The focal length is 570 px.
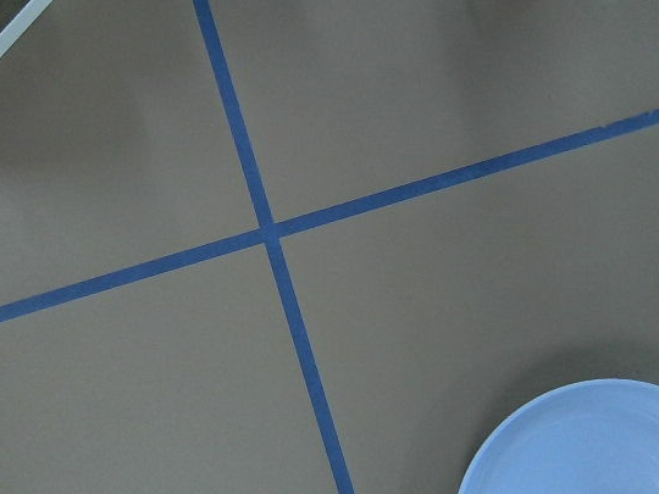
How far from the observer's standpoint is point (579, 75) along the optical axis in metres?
0.38

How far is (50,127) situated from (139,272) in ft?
0.37

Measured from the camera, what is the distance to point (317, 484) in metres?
0.37

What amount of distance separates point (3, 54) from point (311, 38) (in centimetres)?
20.3

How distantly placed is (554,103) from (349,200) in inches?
6.01

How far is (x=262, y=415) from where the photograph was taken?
0.37 m

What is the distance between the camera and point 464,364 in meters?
0.37

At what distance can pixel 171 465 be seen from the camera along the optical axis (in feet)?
1.21

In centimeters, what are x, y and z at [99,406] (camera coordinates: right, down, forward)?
(-14.9, 10.4, 37.2)

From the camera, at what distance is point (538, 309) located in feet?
1.23

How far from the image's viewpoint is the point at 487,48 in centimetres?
38.0

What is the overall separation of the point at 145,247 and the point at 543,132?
274 millimetres

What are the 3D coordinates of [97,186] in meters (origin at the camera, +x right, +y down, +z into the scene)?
(-0.152, -0.040, 0.377)

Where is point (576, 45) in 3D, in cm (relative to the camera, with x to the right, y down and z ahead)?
(16.6, -13.6, 37.9)

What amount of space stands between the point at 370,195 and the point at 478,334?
0.385 feet

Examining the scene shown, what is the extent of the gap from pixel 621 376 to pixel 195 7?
376mm

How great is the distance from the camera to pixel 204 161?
0.38 m

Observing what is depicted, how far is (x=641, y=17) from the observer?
0.38m
